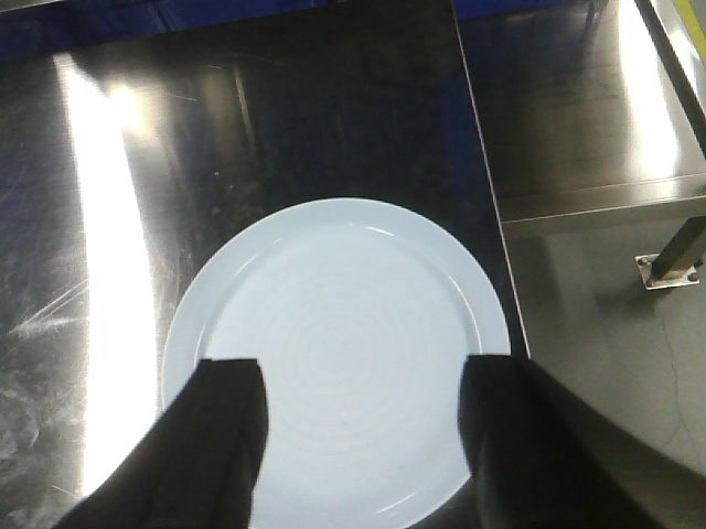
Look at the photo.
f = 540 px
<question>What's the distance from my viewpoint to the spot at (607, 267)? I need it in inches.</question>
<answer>45.4 in</answer>
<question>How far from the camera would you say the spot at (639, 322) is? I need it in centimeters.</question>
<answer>108.8 cm</answer>
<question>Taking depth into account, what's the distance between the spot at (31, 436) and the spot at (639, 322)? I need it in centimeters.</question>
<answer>107.7 cm</answer>
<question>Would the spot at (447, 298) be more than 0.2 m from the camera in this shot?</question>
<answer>yes</answer>
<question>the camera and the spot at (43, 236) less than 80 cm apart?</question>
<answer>yes</answer>
